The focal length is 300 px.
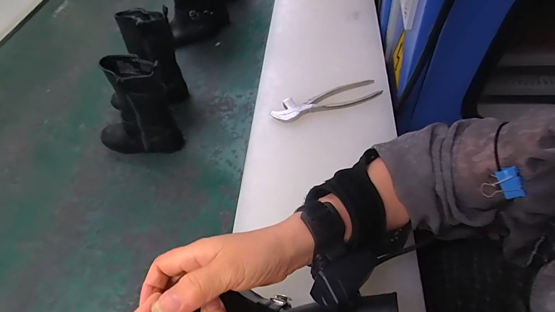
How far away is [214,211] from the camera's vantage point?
1.643 feet

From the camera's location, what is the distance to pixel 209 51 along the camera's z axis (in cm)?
78.2

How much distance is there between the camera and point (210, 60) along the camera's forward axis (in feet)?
2.482

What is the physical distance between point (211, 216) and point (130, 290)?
0.154 metres

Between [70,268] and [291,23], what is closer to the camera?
[70,268]

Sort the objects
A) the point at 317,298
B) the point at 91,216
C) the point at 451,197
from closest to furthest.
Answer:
the point at 317,298 → the point at 451,197 → the point at 91,216

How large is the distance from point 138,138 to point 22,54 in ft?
2.210

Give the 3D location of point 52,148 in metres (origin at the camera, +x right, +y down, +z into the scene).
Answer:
(-0.476, -0.016, 0.633)

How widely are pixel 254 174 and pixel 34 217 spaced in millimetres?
400

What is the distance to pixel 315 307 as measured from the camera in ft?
0.886

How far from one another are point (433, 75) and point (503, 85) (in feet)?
0.845

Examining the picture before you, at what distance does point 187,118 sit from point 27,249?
353 mm

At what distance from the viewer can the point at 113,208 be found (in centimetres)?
52.7

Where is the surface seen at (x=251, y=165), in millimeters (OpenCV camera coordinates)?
(-44, 15, 506)

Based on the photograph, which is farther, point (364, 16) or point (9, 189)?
point (364, 16)

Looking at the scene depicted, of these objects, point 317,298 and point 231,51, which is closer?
point 317,298

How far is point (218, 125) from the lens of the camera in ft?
2.036

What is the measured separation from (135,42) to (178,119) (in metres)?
0.164

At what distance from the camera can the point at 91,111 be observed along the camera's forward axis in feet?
2.259

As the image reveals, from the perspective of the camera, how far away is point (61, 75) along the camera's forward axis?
2.629 feet

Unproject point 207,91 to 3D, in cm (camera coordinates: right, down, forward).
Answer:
(-15.9, -14.6, 68.4)

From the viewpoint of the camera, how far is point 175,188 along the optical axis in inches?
21.15

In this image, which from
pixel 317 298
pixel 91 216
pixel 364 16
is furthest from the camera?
pixel 364 16
